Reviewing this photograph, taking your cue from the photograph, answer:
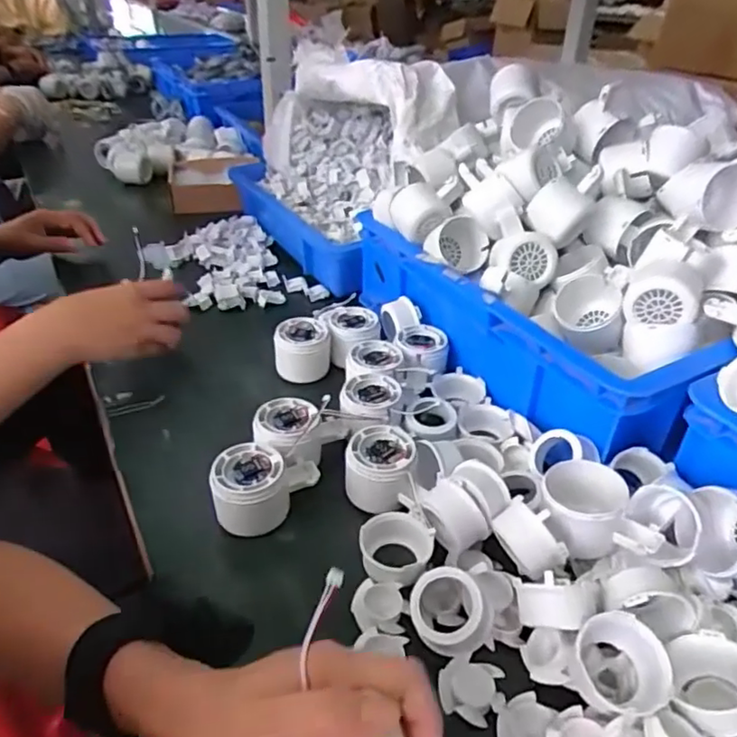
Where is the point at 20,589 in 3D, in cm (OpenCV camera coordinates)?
(-20.0, 12.7, 34.5)

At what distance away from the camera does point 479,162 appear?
663 mm

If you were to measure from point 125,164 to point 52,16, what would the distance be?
176.1 cm

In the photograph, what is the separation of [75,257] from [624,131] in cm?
74.4

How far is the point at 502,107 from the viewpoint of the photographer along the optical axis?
704 mm

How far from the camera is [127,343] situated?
60.1 centimetres

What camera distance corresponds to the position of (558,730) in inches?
13.45

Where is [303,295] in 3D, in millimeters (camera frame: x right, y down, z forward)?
(-87, -96, 795)

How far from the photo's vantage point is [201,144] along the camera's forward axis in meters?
1.182

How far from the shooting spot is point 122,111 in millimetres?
1511

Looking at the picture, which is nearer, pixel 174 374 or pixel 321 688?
pixel 321 688

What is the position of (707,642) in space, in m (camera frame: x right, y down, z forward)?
(0.208, 0.168, 0.368)

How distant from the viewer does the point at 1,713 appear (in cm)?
92.3

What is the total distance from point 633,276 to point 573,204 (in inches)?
3.74

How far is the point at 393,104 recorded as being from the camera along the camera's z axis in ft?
2.395

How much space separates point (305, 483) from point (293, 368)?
17.6cm

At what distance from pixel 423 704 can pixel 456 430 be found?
0.297m

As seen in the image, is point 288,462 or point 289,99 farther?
point 289,99

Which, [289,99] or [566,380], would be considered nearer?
[566,380]

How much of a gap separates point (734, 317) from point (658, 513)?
17.8cm

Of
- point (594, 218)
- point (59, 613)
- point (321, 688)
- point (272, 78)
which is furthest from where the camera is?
point (272, 78)

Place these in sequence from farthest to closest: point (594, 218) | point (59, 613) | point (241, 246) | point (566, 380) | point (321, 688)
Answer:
point (241, 246)
point (594, 218)
point (566, 380)
point (59, 613)
point (321, 688)

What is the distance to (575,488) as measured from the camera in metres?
0.447
